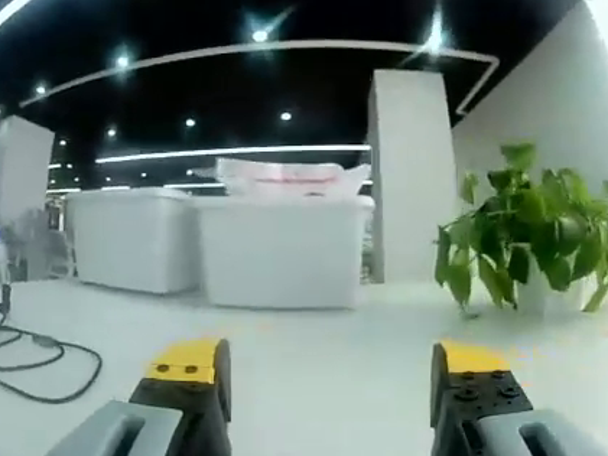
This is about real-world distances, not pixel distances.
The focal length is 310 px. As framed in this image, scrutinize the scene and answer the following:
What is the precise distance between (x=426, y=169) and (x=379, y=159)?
1.472ft

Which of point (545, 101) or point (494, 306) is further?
point (545, 101)

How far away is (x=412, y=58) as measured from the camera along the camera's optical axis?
103.97 inches

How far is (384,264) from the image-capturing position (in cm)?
255.1

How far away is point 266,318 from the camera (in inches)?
22.96

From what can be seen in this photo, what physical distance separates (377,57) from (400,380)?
3.161 m

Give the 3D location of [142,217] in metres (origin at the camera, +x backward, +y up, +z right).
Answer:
(-0.707, 0.018, -0.416)

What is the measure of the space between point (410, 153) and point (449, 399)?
277.1 centimetres

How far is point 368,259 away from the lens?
9.586ft

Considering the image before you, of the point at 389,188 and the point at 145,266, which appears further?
the point at 389,188

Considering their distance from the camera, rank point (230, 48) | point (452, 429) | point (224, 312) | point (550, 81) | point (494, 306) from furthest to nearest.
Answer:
point (230, 48), point (550, 81), point (224, 312), point (494, 306), point (452, 429)

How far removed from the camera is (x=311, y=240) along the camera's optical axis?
0.634 meters

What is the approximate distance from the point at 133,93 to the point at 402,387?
454.3 centimetres

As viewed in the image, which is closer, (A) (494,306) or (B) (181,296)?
(A) (494,306)

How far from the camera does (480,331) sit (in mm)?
401

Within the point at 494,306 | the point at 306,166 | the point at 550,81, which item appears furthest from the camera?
the point at 550,81

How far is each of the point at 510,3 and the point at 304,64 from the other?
7.243 feet

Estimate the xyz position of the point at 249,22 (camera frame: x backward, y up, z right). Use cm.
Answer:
(-234.4, 187.8, -56.7)

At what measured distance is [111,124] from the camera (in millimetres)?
4163

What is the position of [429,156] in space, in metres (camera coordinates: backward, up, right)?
(-2.564, 0.642, 1.139)

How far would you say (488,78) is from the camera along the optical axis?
8.737 ft

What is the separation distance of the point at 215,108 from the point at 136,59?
4.873ft

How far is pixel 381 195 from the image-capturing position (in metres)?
2.614
